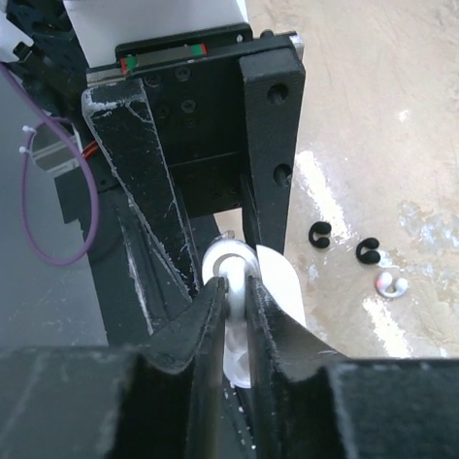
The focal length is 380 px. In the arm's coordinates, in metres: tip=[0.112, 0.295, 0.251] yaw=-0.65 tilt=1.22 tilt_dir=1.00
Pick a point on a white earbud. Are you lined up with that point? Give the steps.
White earbud: pixel (236, 292)
Spot straight below the gripper: (284, 336)
Gap right in the picture ≈ 0.000 m
Gap up in the picture ≈ -0.003 m
Picture right, in the arm's axes = (cos(yaw), sin(yaw)) = (cos(-0.65), sin(-0.65)) = (0.796, -0.605)
Picture up, in the arm's axes = (-sin(yaw), cos(yaw)) = (0.605, 0.796)
Move = gap right × picture right + gap up × picture up = 0.000 × (0.796, -0.605) + (-0.003) × (0.605, 0.796) = (-0.002, -0.002) m
Goal = tip + move = (0.112, 0.295) + (-0.002, -0.002) = (0.110, 0.293) m
Distance to move = √((-0.002)² + (-0.002)²) = 0.003 m
Lined up (within 0.02 m)? 0.003 < 0.02, so yes
